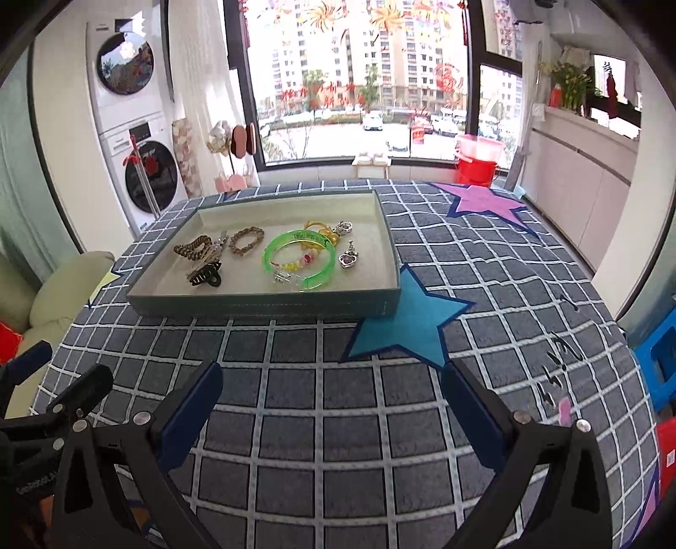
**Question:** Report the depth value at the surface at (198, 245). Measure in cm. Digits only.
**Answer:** 32.7

